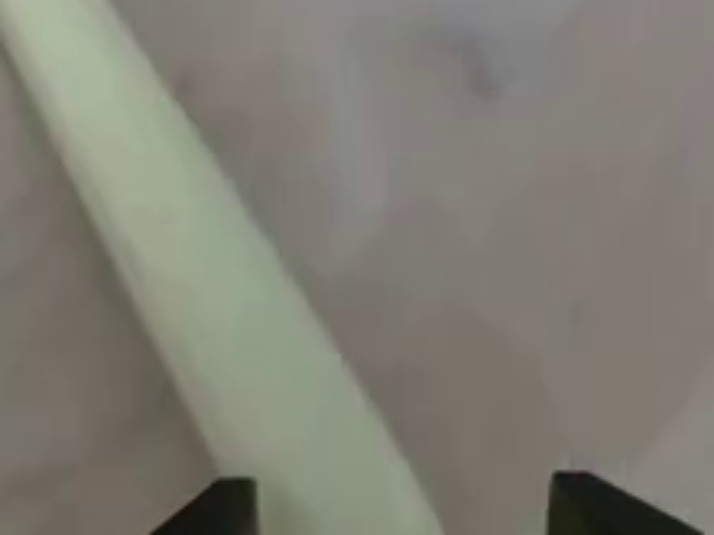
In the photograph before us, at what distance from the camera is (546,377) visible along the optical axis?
13.4 centimetres

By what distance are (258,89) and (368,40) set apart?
15 millimetres

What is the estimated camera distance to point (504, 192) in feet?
0.440

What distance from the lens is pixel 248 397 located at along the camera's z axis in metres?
0.117

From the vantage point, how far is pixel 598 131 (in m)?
0.138

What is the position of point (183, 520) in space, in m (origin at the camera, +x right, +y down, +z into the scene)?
(-0.016, 0.023, 0.092)

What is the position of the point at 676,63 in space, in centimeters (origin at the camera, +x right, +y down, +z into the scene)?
(4.2, -2.7, 14.2)

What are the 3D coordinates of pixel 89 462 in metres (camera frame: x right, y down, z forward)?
(-0.030, 0.022, 0.116)

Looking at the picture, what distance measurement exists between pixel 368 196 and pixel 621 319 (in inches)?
1.47

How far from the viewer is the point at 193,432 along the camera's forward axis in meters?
0.119

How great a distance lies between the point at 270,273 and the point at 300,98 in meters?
0.022

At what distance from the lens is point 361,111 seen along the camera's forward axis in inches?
5.08

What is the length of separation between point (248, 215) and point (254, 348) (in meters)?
0.016

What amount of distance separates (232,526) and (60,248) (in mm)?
42

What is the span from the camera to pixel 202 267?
11.6 centimetres

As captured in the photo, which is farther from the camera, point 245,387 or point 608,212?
point 608,212

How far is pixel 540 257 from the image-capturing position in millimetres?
135

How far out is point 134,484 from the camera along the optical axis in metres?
0.117

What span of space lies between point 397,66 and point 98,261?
0.044m
